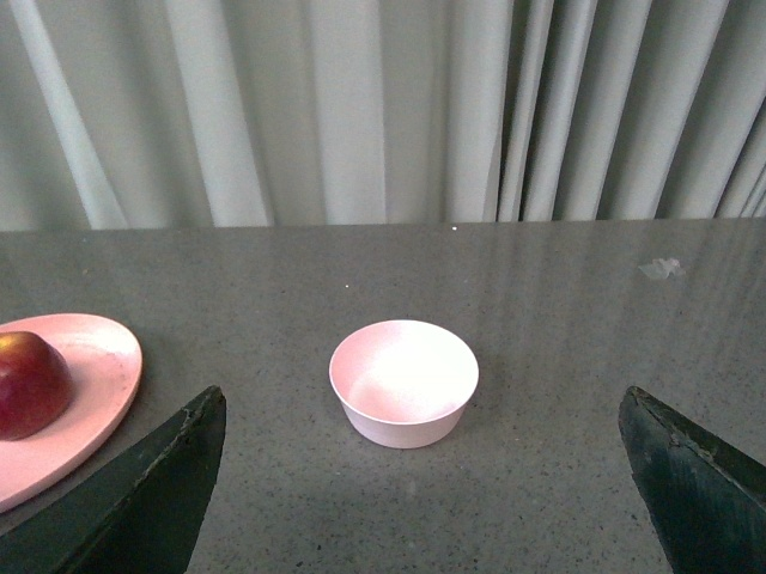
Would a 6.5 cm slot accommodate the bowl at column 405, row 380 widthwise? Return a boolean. false
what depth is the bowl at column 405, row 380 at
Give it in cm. 43.1
